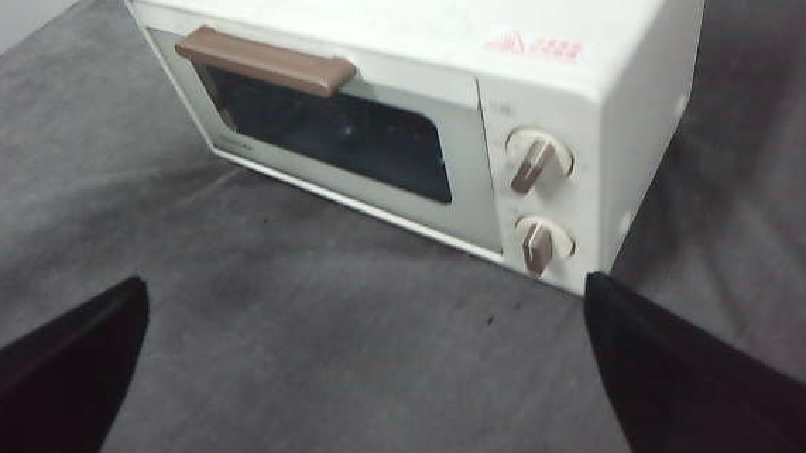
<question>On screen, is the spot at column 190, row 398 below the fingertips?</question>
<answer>yes</answer>
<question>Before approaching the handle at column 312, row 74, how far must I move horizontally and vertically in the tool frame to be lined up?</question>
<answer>3.2 cm left; 2.7 cm down</answer>
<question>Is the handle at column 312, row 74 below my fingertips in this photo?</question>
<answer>no</answer>
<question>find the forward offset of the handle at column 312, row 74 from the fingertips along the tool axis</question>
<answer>26.2 cm</answer>
